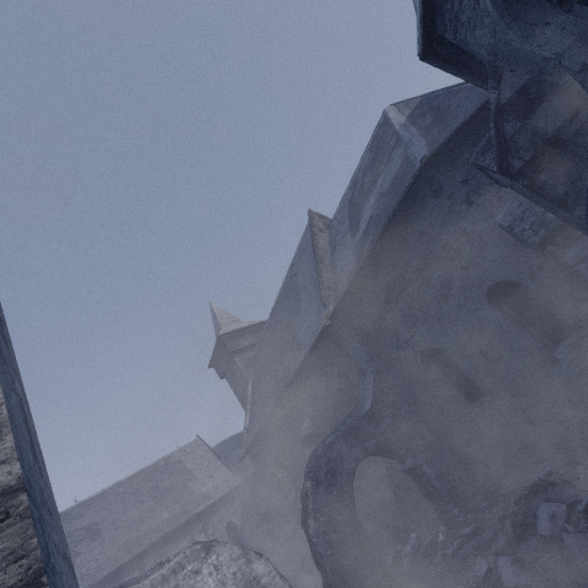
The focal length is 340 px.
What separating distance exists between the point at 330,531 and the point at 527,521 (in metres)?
4.86

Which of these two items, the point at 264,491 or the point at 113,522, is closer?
the point at 264,491

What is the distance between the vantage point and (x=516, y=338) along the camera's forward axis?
337 inches

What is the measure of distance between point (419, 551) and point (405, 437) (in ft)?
10.1

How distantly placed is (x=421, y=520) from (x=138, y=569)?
2040 centimetres

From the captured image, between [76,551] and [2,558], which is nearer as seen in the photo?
[2,558]

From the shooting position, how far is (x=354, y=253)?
40.3 ft

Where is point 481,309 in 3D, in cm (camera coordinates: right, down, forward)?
(488, 41, 902)

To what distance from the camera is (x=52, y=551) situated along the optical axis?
2.49 metres

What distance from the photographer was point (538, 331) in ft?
27.4

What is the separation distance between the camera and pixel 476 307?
9.09m

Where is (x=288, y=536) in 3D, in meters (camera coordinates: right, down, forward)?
(-0.31, 13.45, 18.96)

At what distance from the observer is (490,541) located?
6.78m

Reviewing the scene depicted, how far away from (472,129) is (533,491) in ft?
27.6

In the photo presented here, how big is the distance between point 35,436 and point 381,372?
9573mm

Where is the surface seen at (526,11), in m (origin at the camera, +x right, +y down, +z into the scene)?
(3.20, -3.89, 4.74)

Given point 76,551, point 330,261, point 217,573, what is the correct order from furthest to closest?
point 76,551
point 330,261
point 217,573

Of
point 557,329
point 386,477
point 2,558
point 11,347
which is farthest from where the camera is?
point 386,477

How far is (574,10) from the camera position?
448 cm

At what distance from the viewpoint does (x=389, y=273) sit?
1084 cm

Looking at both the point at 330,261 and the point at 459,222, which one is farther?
the point at 330,261

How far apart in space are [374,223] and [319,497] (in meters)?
8.34

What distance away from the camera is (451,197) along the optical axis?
29.2 feet
